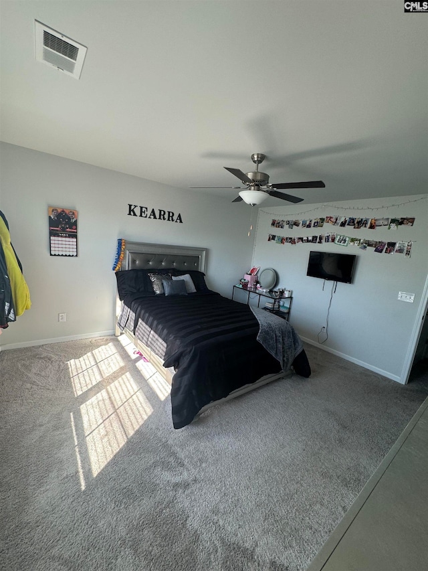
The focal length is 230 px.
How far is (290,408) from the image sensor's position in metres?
2.26

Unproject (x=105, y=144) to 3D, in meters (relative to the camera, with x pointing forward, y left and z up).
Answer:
(2.31, 1.11, 1.44)

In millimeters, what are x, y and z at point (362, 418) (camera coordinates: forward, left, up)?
(2219, -1456, -1308)

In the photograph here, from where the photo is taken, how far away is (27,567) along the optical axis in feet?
3.43

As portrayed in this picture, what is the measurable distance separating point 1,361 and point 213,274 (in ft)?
10.9

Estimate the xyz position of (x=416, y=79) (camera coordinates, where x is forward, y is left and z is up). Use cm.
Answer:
(116, -104, 106)

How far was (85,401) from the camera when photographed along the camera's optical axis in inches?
82.4

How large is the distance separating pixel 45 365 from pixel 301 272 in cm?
404

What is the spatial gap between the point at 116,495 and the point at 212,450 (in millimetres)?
686

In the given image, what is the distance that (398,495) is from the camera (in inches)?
25.1

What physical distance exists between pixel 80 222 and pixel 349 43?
10.4ft

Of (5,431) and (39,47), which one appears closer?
(39,47)

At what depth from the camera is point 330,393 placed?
2.58m

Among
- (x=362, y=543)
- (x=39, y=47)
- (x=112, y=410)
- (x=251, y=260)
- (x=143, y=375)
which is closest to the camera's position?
(x=362, y=543)

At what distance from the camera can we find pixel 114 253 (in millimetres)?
3393

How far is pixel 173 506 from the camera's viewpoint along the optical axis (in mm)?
1350

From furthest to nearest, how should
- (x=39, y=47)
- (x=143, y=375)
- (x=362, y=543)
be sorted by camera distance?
(x=143, y=375), (x=39, y=47), (x=362, y=543)

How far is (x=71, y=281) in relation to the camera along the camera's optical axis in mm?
3143

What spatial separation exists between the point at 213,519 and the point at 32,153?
3.85 m

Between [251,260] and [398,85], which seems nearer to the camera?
[398,85]

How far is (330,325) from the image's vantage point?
12.3ft

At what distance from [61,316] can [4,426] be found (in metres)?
1.60

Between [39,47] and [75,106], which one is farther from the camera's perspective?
[75,106]
